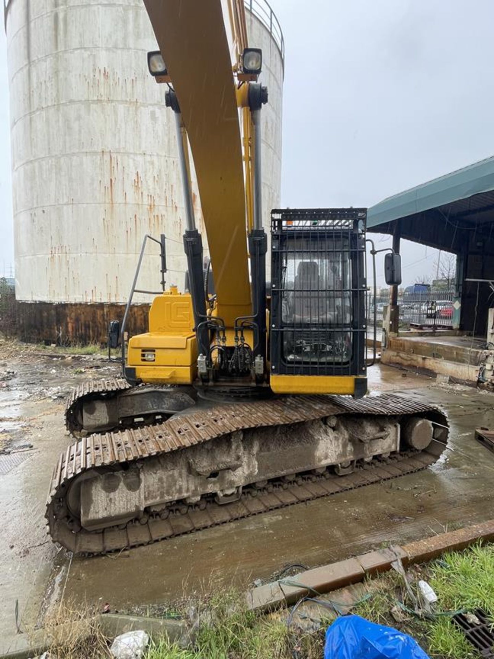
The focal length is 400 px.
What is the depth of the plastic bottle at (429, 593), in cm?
240.4
